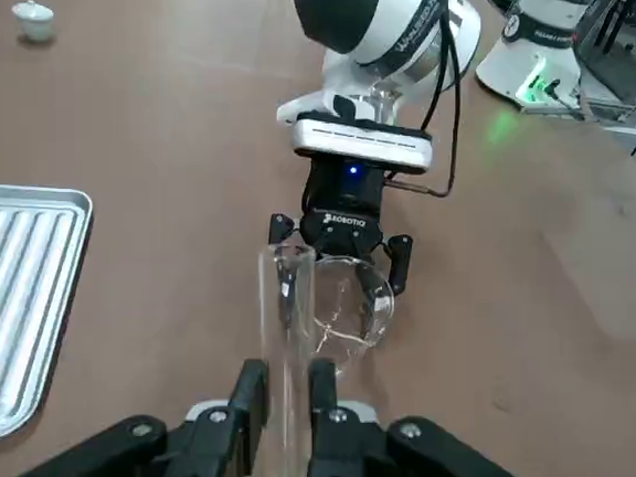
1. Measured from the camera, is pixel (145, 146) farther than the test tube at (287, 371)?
Yes
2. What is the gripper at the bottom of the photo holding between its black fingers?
It is holding a clear, cylindrical tube.
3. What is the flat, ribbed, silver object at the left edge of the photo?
A metal tray
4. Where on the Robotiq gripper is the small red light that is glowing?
The small light is blue, not red; it's near the top of the black body
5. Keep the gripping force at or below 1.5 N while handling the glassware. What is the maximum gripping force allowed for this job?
1.5 N
